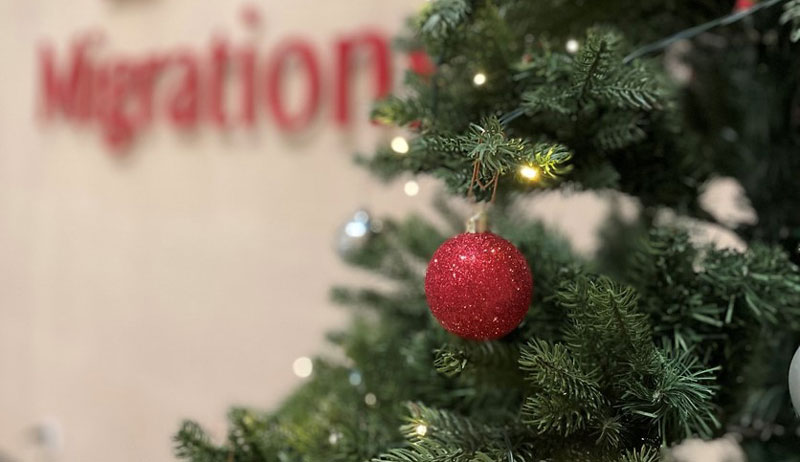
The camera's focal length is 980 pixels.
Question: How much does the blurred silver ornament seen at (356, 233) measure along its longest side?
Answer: 4.6 cm

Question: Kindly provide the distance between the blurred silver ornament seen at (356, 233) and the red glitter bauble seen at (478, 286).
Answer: 33.6 cm

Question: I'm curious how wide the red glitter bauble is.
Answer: 6.3 cm

